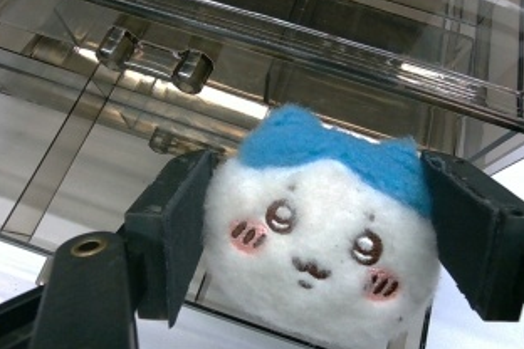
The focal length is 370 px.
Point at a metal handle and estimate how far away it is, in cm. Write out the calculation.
Position in the image: (183, 67)
Edges: (101, 43), (207, 76)
Size in pixels = √((207 - 101)² + (76 - 43)²) = 111 px
Actual size ≈ 3.4 cm
Distance = focal length × actual size / size in pixels = 370 × 3.4 / 111 = 11.3 cm
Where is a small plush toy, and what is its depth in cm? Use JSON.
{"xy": [321, 262], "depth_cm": 7.0}
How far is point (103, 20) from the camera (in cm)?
11.2
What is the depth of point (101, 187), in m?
0.183
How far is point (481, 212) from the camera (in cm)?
6.8
